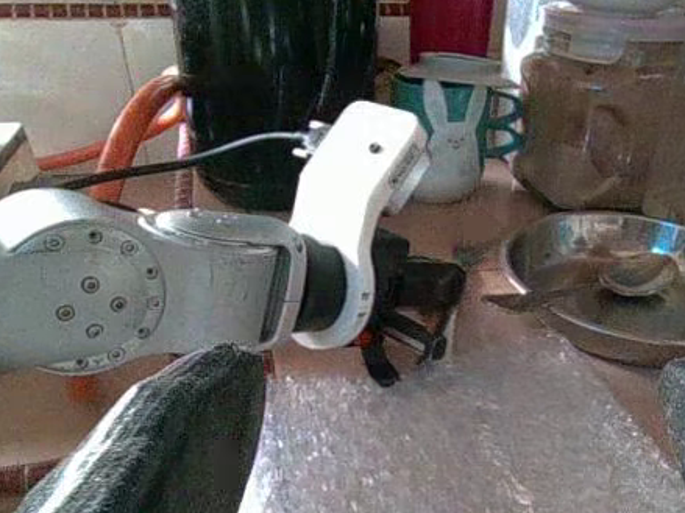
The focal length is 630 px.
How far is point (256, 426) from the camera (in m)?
0.10
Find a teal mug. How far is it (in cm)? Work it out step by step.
Position in the image: (453, 113)
Opposite edges: (457, 83), (457, 200)
Span in pixels = 200 − 83 = 117 px
True span ≈ 9.4 cm
Distance = focal length × true span / span in pixels = 630 × 9.4 / 117 = 50.6 cm
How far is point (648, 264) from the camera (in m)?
0.41
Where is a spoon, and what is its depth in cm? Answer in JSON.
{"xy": [637, 276], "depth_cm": 40.3}
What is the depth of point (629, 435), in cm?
27.1
